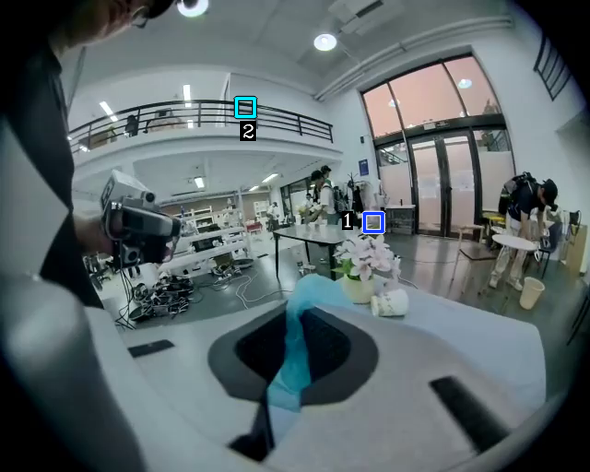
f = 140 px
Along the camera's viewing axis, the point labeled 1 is 3.56 m out.
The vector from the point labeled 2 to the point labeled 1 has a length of 4.48 m.
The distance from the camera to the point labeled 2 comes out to 2.61 m.
